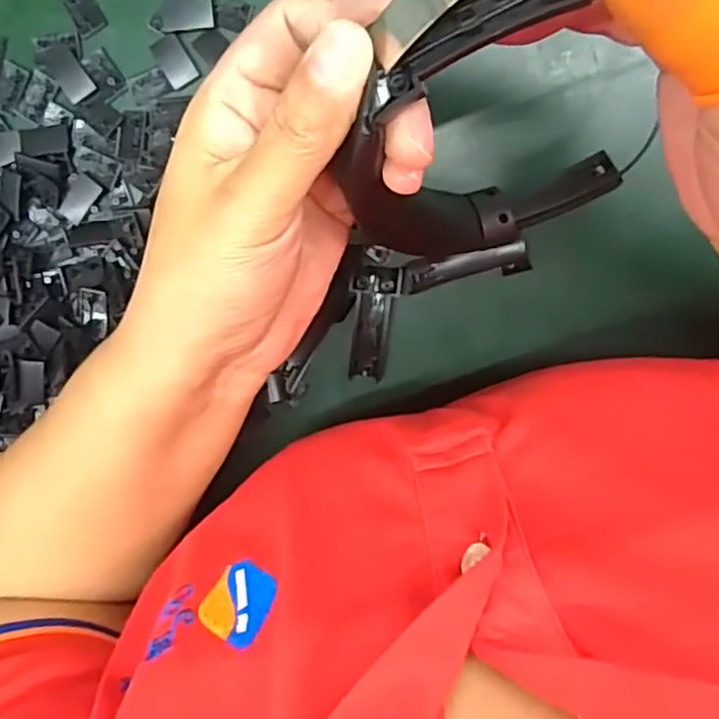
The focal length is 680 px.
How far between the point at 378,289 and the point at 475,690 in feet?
0.61

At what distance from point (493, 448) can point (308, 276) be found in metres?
0.09

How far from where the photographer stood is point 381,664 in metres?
0.19

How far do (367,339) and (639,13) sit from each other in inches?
8.51

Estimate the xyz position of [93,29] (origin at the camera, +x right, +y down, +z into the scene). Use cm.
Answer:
(-13.7, -17.0, 32.1)

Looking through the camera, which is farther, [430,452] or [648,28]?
[430,452]

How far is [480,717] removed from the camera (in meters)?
0.21

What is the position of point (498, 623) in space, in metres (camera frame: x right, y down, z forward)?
(0.040, 0.075, 0.212)

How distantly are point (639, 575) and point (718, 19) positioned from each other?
0.15 meters

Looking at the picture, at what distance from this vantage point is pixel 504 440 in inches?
9.81

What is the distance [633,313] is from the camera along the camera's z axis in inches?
13.74

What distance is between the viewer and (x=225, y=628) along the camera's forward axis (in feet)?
0.74

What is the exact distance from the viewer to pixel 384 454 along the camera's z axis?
0.856 feet

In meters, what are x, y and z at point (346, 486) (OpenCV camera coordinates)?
(-0.005, 0.044, 0.253)

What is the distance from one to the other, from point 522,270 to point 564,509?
149 millimetres

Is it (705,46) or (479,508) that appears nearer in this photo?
(705,46)

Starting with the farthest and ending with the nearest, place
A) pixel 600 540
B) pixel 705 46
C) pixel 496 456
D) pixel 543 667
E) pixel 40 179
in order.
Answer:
1. pixel 40 179
2. pixel 496 456
3. pixel 600 540
4. pixel 543 667
5. pixel 705 46

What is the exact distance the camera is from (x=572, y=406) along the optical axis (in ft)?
0.82

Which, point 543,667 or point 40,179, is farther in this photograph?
point 40,179

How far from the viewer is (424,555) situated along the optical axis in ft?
0.76

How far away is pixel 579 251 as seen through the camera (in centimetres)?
35.0

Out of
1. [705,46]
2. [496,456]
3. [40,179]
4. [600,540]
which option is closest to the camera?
[705,46]
